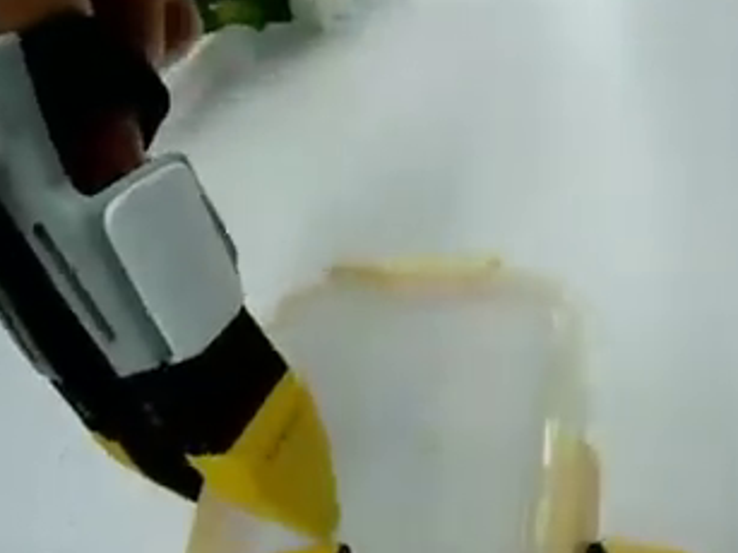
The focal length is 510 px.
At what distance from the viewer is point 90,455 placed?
30.2cm

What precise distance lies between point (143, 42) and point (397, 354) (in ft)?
0.593

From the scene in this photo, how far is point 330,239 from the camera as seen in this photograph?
12.16 inches

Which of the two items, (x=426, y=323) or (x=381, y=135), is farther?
(x=381, y=135)

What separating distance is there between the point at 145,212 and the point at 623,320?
0.637 ft

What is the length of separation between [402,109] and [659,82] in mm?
181

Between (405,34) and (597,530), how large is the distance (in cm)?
42.4

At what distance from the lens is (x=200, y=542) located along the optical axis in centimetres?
22.9

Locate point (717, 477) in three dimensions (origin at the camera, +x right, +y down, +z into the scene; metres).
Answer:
(0.128, 0.075, 0.148)

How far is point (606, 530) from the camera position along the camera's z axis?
0.157 meters

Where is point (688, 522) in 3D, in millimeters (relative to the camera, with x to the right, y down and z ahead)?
(114, 91, 144)

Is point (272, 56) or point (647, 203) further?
point (272, 56)

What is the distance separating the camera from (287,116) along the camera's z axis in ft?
1.393

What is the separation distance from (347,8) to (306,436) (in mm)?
507

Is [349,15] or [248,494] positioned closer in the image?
[248,494]

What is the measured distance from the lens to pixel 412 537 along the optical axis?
0.189 metres

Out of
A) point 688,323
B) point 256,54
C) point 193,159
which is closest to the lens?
point 688,323

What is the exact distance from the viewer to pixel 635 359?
18.9 centimetres

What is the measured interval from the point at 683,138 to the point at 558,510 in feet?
0.703

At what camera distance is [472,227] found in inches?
10.53

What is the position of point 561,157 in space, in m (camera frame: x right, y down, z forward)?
(0.107, -0.070, 0.271)

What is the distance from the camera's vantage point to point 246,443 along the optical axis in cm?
9.6

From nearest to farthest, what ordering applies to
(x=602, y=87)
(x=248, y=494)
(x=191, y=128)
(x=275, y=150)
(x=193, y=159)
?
(x=248, y=494) → (x=602, y=87) → (x=275, y=150) → (x=193, y=159) → (x=191, y=128)
